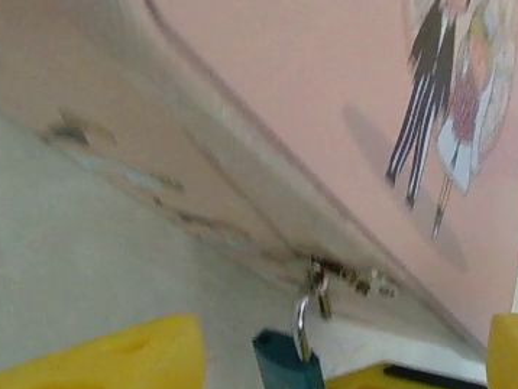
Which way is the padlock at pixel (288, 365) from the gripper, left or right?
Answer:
My answer: left.
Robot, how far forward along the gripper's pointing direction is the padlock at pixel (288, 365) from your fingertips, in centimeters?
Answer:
Something like 5.8 cm.
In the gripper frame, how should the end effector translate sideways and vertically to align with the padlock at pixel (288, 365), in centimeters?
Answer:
Move the gripper 1.7 cm left and 7.1 cm down.
